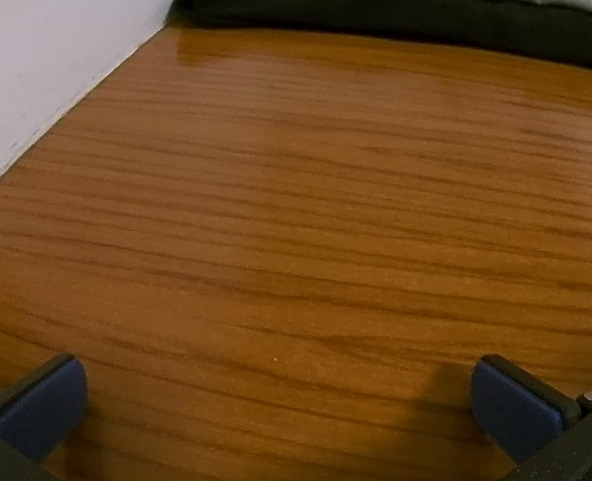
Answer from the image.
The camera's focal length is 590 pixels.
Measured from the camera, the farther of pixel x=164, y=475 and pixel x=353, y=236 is pixel x=353, y=236.
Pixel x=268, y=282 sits 18.8 cm from the camera.
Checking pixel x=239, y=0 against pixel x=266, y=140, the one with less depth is pixel x=266, y=140.
